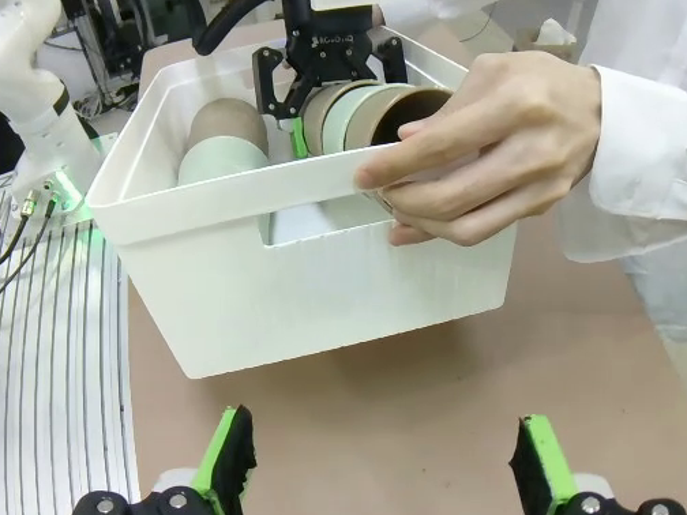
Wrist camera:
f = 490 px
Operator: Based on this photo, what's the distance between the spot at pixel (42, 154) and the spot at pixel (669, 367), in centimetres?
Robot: I get 100.8 centimetres.
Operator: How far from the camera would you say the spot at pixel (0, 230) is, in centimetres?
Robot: It's about 81.5 centimetres away.
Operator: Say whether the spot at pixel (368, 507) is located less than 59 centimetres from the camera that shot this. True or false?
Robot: True.
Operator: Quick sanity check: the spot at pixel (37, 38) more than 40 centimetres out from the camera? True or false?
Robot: True.
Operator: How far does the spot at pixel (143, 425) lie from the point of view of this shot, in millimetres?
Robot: Somewhere near 467 millimetres.
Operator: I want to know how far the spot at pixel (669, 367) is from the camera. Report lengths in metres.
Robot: 0.474 metres or so.
